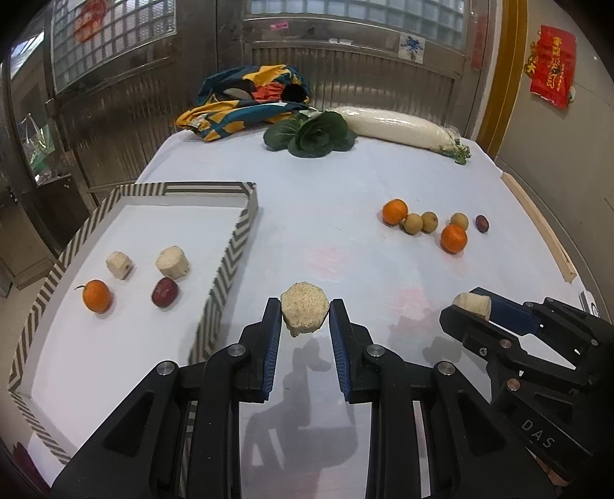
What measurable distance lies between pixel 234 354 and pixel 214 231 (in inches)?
7.73

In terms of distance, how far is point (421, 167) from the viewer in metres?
0.383

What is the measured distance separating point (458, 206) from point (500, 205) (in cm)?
13.8

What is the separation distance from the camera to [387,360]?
7.3cm

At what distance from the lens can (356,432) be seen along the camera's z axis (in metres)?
0.125

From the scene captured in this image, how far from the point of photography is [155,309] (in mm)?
179

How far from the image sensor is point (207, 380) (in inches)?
2.45

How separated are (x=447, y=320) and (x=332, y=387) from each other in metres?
0.091

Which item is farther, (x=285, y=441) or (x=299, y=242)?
(x=299, y=242)

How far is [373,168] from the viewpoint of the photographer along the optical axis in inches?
14.24

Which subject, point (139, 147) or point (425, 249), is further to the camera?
point (139, 147)

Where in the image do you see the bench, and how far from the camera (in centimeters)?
[345,214], 27.6 centimeters

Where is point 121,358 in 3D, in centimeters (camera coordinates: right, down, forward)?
(-15.7, 9.3, 14.2)

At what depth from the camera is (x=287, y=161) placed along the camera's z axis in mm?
363

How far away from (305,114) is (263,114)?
0.094 meters

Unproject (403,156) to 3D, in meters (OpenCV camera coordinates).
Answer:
(0.195, -0.185, 0.407)

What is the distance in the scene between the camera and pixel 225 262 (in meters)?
0.181

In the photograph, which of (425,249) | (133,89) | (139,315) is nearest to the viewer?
(139,315)
